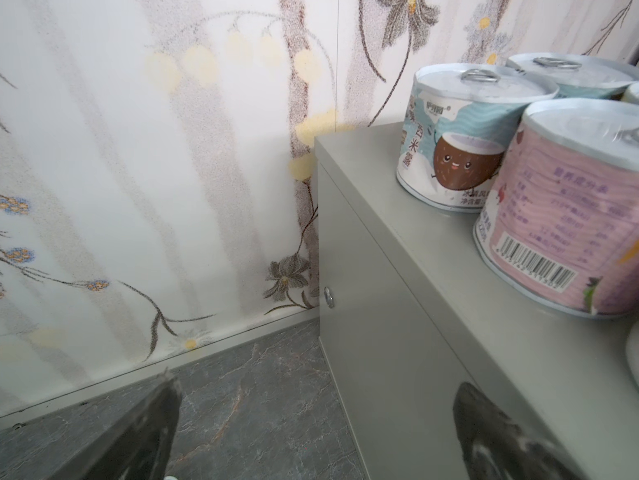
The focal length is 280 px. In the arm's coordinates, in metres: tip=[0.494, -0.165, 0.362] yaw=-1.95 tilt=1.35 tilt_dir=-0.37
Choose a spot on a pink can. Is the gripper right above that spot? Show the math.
Pink can: pixel (586, 212)
Where the gripper would land: (312, 400)
Error right in the image ≈ 0.101 m
Error up in the image ≈ 0.041 m
Image right, in the arm's axes = (cos(yaw), sin(yaw)) = (cos(-1.95), sin(-1.95)) = (-0.370, -0.929)
Image up, in the arm's axes = (-sin(yaw), cos(yaw)) = (0.929, -0.370)
Move = error right · image right + error up · image up = 0.101 · (-0.370, -0.929) + 0.041 · (0.929, -0.370) = (0.001, -0.109) m
Goal = tip + move = (0.494, -0.165) + (0.001, -0.109) = (0.495, -0.274) m
Distance to move = √(0.001² + (-0.109)²) = 0.109 m
Lined up (within 0.02 m)? 0.109 ≥ 0.02, so no
